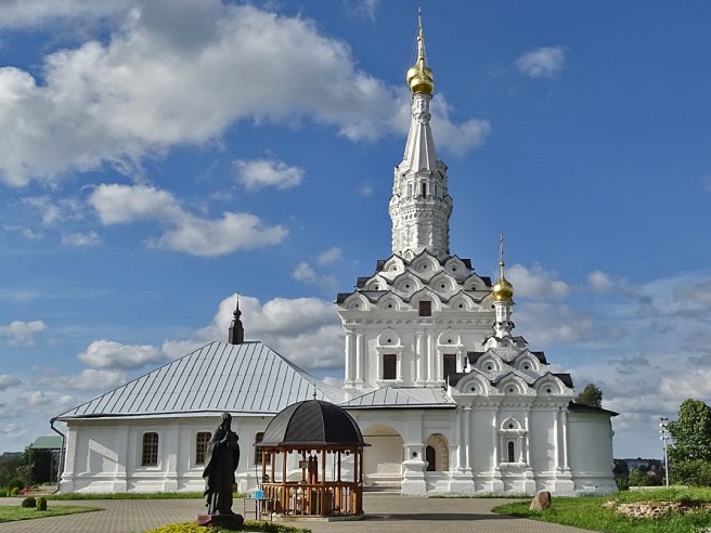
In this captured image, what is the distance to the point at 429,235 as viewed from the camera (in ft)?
157

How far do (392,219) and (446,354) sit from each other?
10.3 m

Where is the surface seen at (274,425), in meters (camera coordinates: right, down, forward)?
(-2.39, 4.76, 24.09)

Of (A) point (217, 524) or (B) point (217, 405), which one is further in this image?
(B) point (217, 405)

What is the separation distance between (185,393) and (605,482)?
21216 millimetres

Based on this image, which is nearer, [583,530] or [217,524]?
[217,524]

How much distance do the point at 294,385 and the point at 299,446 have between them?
59.6ft

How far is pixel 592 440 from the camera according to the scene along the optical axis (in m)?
38.4

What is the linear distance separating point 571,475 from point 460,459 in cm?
541

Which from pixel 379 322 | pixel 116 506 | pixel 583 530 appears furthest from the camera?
pixel 379 322

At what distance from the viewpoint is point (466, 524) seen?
2133cm

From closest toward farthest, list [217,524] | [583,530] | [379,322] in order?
[217,524] → [583,530] → [379,322]

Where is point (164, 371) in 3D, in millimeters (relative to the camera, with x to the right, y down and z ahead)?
(-9951, 5497, 42675)

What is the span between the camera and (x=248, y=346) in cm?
4454

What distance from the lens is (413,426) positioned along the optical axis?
124 feet

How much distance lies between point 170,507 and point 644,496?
16348mm

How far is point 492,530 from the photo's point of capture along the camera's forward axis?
19592 millimetres

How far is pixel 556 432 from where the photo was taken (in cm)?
3794

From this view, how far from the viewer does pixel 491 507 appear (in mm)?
28980

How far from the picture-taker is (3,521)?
929 inches

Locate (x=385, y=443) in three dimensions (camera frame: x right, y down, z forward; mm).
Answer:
(1560, 9084, 40739)

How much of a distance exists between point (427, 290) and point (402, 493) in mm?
11585
